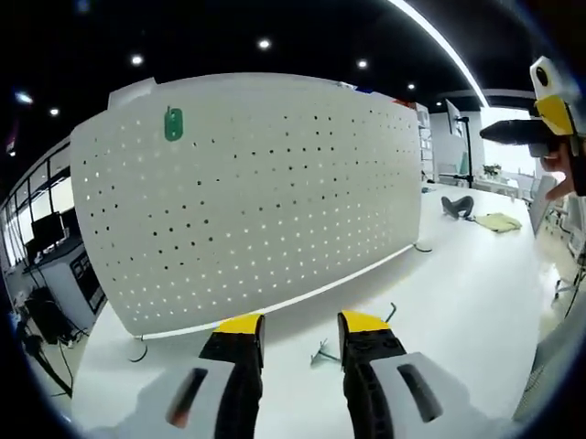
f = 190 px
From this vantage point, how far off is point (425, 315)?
About 23.8 cm.
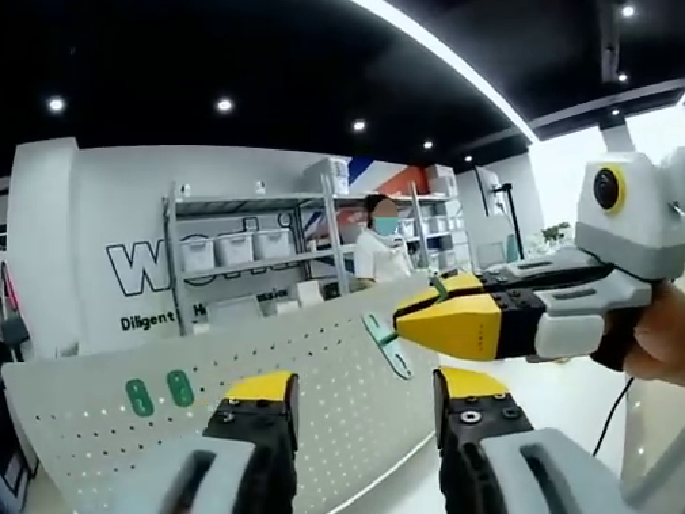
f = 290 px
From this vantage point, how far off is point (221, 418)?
About 7.9 cm.
